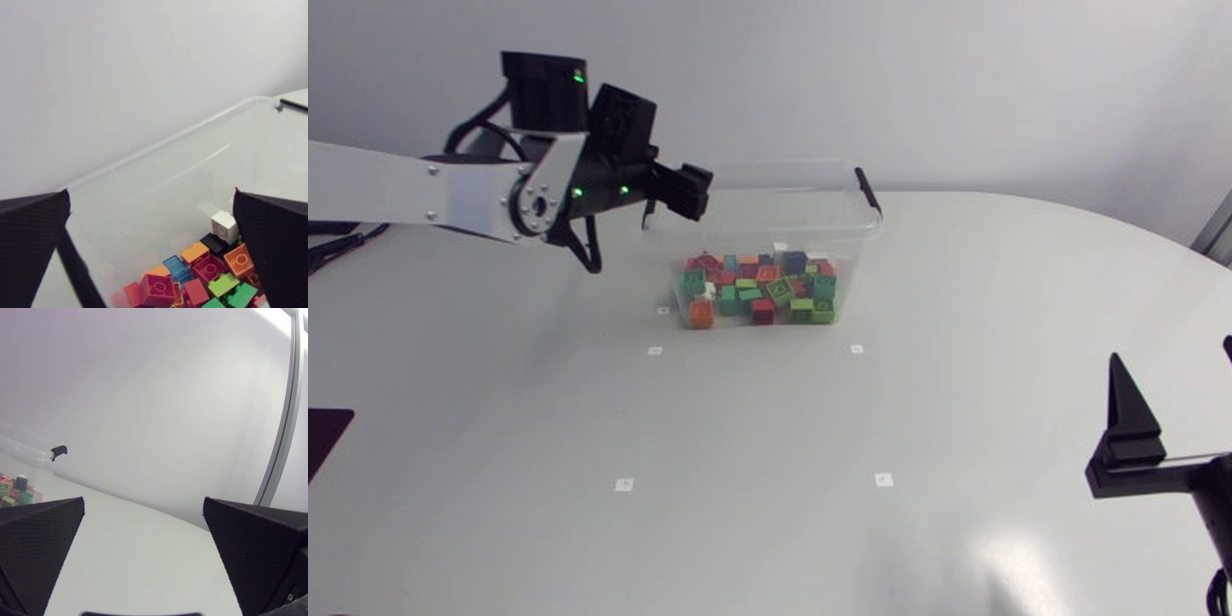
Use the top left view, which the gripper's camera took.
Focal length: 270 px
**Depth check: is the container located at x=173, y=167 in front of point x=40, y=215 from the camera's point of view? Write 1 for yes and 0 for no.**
0

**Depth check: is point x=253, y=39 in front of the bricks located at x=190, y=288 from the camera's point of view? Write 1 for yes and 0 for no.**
0

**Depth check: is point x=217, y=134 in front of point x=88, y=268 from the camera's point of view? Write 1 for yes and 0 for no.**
0

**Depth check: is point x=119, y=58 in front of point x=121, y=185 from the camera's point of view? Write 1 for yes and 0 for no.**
0

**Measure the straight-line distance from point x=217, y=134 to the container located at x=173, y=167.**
5.8 centimeters.

